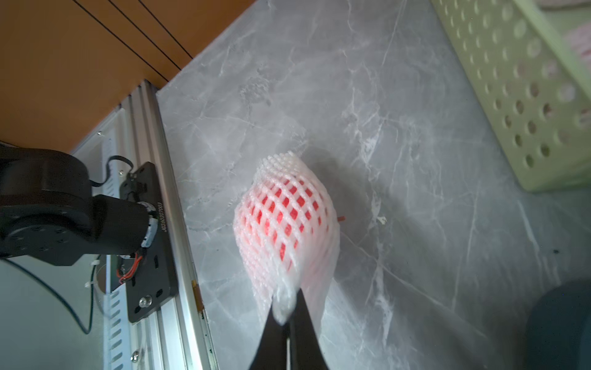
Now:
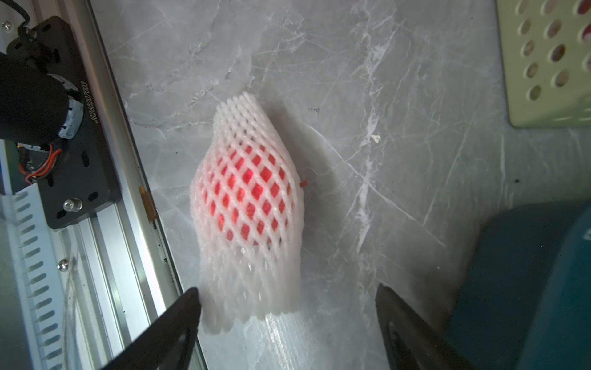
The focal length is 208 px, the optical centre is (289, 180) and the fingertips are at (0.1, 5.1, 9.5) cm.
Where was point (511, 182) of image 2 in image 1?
[549, 254]
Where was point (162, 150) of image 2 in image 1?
[207, 248]
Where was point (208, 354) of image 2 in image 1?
out of view
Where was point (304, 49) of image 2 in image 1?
[308, 152]
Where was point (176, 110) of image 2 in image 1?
[218, 215]
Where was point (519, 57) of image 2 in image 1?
[504, 128]
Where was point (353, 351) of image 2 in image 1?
out of view
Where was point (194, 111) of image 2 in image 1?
[230, 214]
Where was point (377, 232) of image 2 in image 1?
[401, 320]
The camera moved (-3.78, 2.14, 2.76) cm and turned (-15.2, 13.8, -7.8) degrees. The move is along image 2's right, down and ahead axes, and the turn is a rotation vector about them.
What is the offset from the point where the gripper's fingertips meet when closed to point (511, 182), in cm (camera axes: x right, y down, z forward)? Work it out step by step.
Match in image 1: (549, 254)
Lens distortion: small
Corrected for the turn = (549, 254) rotated by (15.2, -13.8, 7.8) degrees = (433, 210)
Parallax in x = 433 - 511 = -78 px
Pixels from centre = 433 - 289 = 144 px
Depth = (focal length · move right - pixels from centre · move ahead) / parallax = (208 · (-3.78) - 144 · 2.76) / (-78) = (-786.24 - 397.44) / (-78) = -1183.68 / (-78) = 15.2 cm
Right of the camera = (x - centre x) · depth / focal length = (511 - 289) · 15.2 / 208 = 16.2 cm
Down from the camera = (y - centre y) · depth / focal length = (182 - 180) · 15.2 / 208 = 0.1 cm
Offset = (right, down, depth) - fingertips = (16.2, 0.1, 15.2) - (0.1, 5.1, 9.5) = (16.1, -5.0, 5.7) cm
Would closing now pinch that exact spot? no
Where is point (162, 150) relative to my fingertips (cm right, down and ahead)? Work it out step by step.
Match in image 1: (207, 248)
Lens distortion: small, but non-square pixels can throw off triangulation
Depth by eye ≈ 19.4 cm
Right of the camera ≈ -11.8 cm
Down from the camera ≈ -2.6 cm
Offset = (right, down, depth) - fingertips = (-11.8, -2.6, 19.4) - (0.1, 5.1, 9.5) = (-11.9, -7.7, 9.9) cm
Would closing now pinch that exact spot? no
